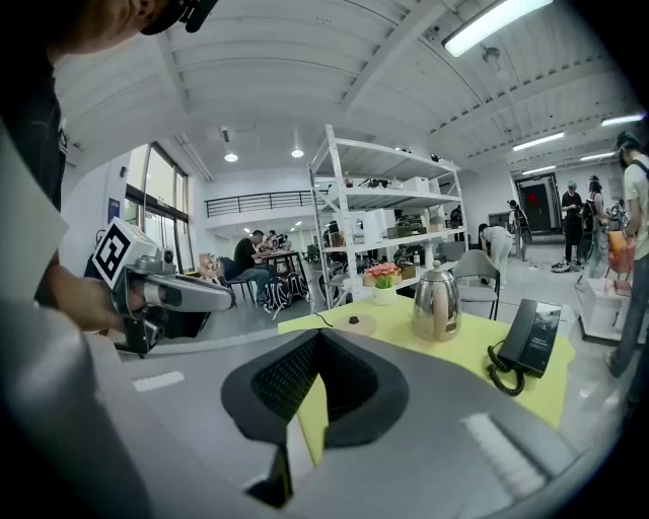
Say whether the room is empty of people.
No, several people are there.
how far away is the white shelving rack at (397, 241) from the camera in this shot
The white shelving rack at (397, 241) sits about 119 cm away.
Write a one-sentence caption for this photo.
A wide-angle gripper camera looks over a table with a kettle, a phone and a potted flower in a busy white workshop.
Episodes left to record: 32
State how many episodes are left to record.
There are 32 episodes left to record.
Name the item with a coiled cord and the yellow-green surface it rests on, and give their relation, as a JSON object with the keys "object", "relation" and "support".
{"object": "black desk telephone", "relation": "on", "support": "yellow-green tabletop"}
